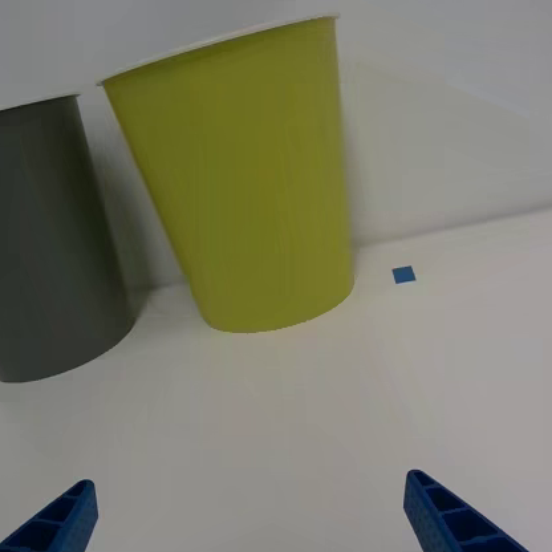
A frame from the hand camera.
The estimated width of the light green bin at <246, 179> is 17 centimeters.
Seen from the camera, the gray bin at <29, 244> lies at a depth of 44 centimeters.
